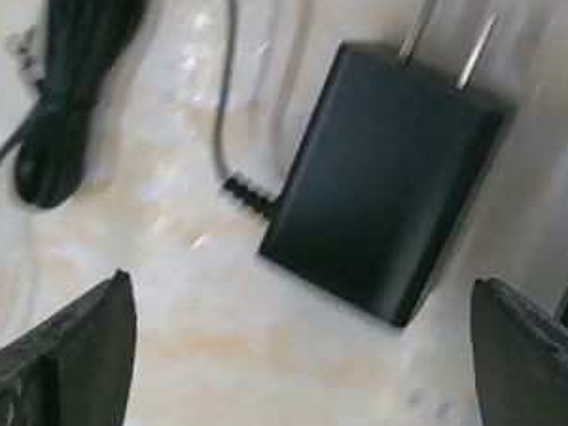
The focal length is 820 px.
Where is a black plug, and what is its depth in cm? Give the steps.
Location: (404, 129)
Edge pixels: (314, 107), (476, 186)
Size in the image = √((476 − 314)² + (186 − 107)²) = 180 px
True size ≈ 3.4 cm
Distance = focal length × true size ÷ size in the image = 820 × 3.4 ÷ 180 = 15.5 cm
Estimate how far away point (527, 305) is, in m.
0.124
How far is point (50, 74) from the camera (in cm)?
19.6
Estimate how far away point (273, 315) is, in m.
0.198
